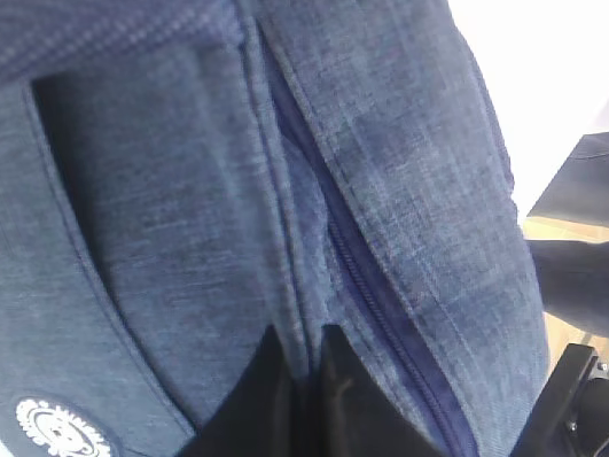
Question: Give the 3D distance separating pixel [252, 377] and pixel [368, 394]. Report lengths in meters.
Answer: Close to 0.019 meters.

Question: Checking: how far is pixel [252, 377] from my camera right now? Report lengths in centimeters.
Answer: About 9.4 centimeters from the camera.

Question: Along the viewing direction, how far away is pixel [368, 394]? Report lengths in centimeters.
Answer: About 8.9 centimeters from the camera.

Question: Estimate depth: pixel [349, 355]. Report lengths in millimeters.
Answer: 102 millimeters from the camera.

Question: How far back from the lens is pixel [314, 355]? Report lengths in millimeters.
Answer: It's 101 millimeters away.

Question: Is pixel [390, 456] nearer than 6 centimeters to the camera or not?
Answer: No.

